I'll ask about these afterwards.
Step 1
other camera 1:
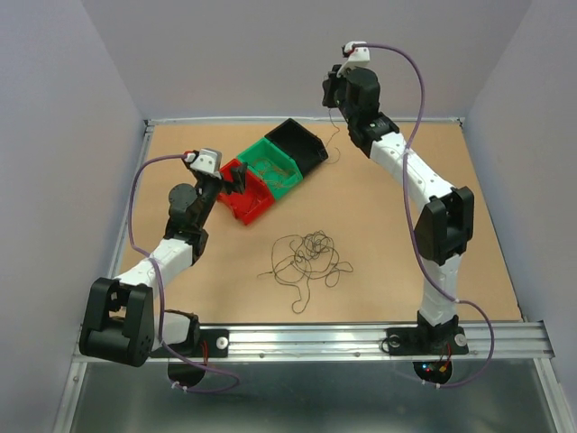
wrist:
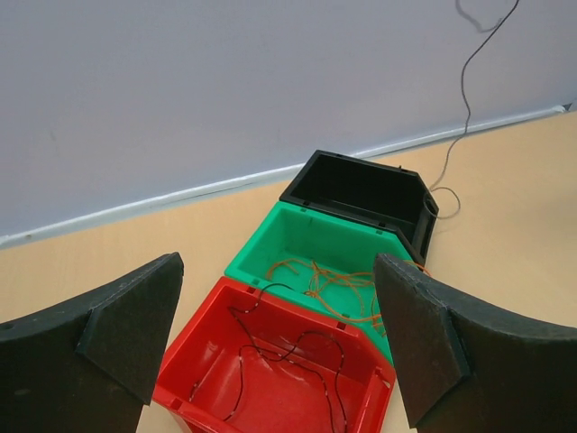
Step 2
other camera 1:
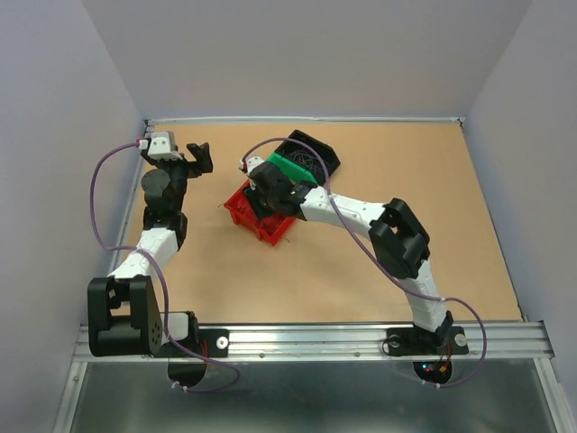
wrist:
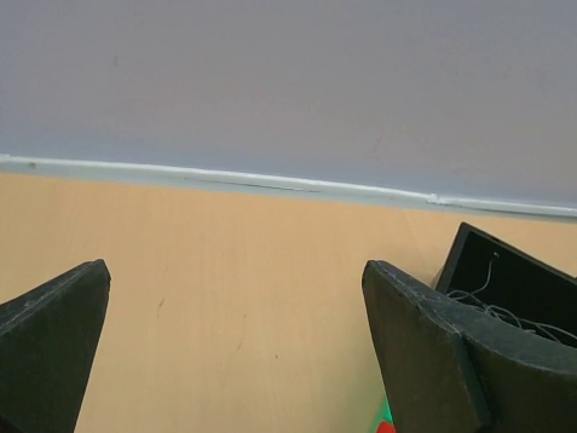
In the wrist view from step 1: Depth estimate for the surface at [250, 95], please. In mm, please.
499
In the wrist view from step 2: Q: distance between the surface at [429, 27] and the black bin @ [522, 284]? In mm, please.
268
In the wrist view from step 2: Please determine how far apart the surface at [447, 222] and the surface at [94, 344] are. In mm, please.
534
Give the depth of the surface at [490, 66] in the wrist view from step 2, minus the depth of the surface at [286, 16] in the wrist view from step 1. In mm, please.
73
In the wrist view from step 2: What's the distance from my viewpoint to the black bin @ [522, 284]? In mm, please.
474
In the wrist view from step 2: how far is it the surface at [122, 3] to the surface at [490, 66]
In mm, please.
380
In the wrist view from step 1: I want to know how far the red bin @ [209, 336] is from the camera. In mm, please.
323
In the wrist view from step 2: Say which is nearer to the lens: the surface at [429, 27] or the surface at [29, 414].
surface at [29, 414]
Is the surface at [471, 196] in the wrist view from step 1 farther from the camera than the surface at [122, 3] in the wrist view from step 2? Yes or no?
yes
